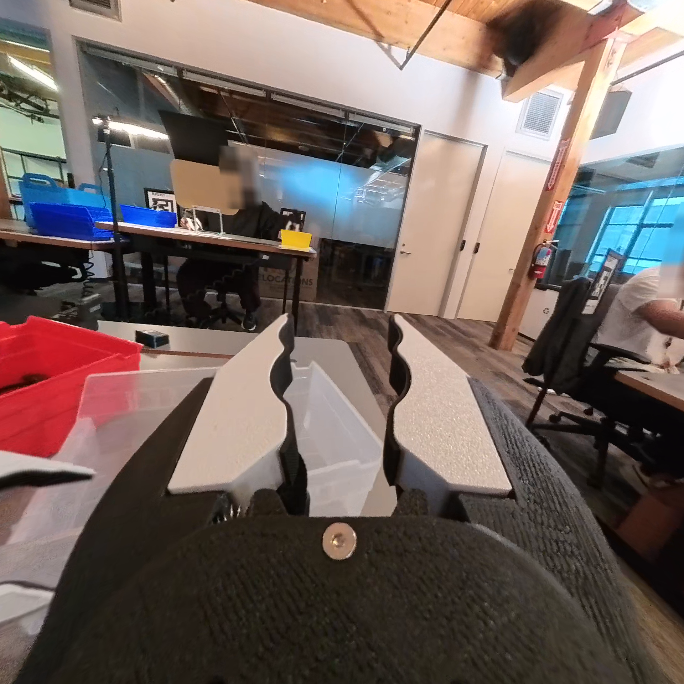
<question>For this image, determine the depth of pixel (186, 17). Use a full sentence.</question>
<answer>From the lens, pixel (186, 17) is about 9.4 feet away.</answer>
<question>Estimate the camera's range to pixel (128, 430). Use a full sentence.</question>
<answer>The distance between the lens and pixel (128, 430) is 1.2 feet.</answer>
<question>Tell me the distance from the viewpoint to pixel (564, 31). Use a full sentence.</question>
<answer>Pixel (564, 31) is at a depth of 9.2 feet.</answer>
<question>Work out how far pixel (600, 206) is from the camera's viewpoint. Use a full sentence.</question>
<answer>The camera is separated from pixel (600, 206) by 13.9 feet.</answer>
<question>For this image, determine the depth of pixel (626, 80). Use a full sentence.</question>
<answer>The z-distance from the camera to pixel (626, 80) is 11.0 feet.</answer>
